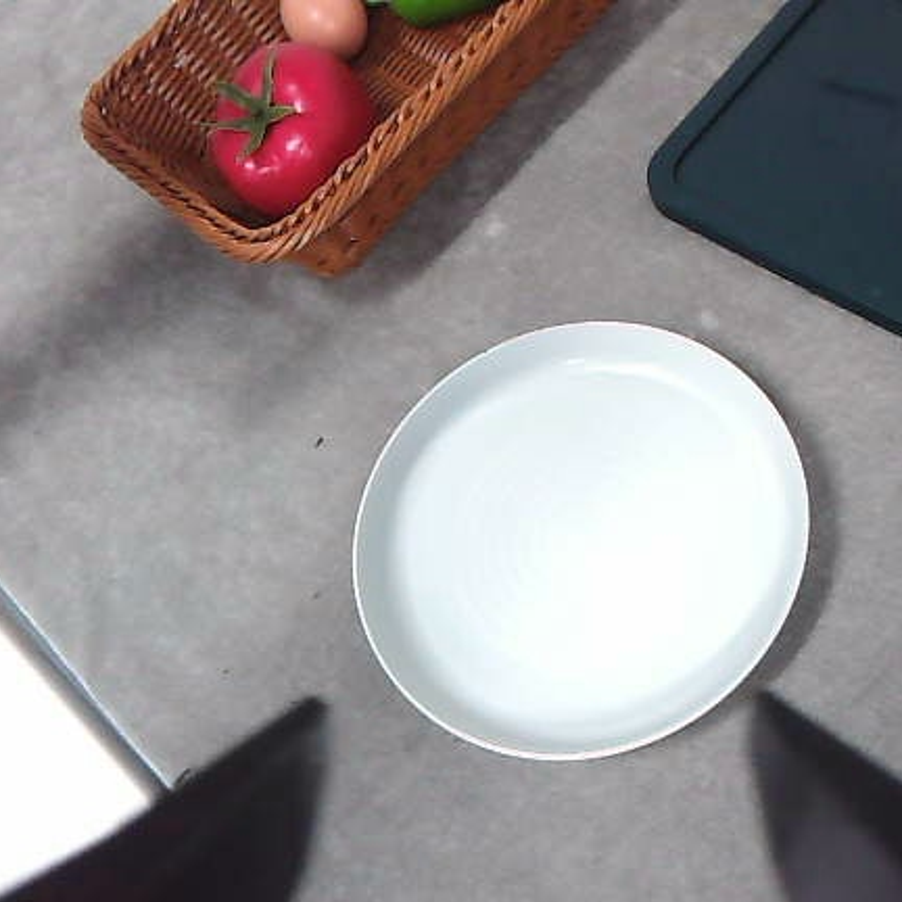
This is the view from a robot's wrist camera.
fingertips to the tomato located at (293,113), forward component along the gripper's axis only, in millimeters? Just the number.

384

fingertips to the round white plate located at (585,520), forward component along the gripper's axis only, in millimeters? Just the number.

253

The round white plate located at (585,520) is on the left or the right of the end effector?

right

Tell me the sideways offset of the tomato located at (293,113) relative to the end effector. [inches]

left by 4.5

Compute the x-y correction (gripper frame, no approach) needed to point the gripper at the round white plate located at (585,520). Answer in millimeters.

right by 21 / down by 76

